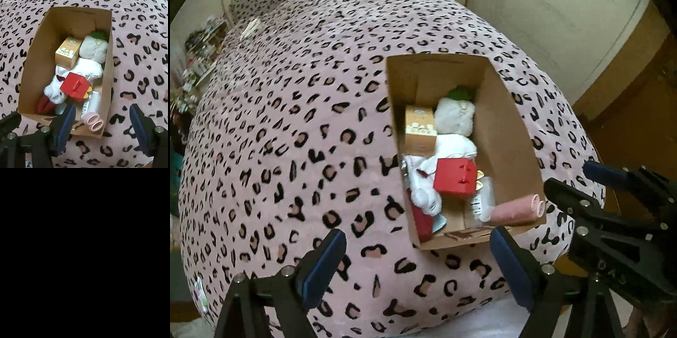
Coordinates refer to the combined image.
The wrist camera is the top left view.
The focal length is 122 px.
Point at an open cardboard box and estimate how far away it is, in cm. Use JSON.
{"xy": [32, 63], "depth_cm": 20.6}
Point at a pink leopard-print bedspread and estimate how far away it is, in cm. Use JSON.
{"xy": [154, 55], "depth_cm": 37.1}
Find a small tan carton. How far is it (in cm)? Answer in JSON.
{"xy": [67, 52], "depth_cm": 28.3}
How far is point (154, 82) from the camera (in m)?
0.34
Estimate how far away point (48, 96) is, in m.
0.25
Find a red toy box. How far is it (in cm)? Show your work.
Position in the image: (76, 86)
Endpoints: (71, 97), (82, 76)
Apparent size = √((82 - 71)² + (97 - 76)²) = 24 px
Physical size ≈ 5.1 cm
Distance from the camera = focal length · physical size / apparent size = 122 · 5.1 / 24 = 25.9 cm
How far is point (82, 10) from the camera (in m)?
0.23
